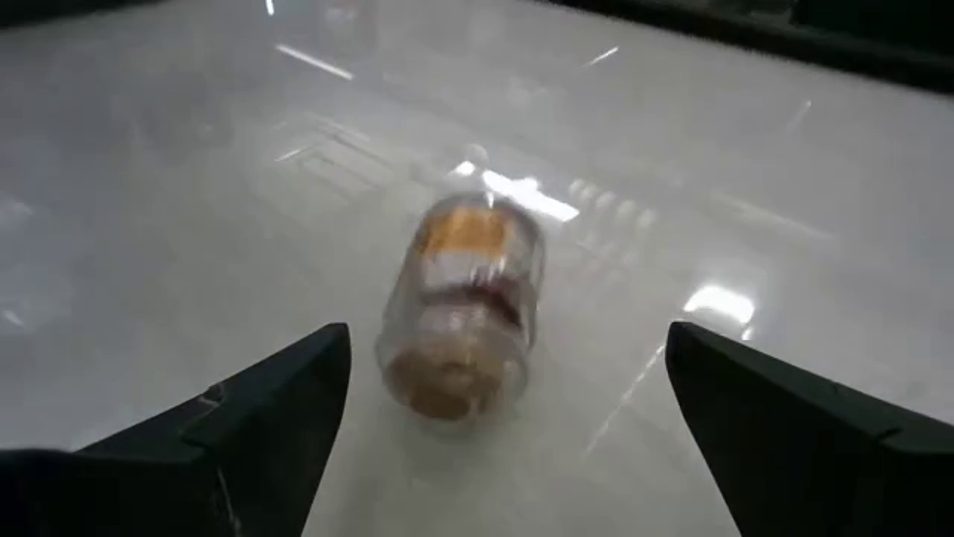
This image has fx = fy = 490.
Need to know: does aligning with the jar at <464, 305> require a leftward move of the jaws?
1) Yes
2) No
1)

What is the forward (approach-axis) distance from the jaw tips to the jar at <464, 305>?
0.008 meters

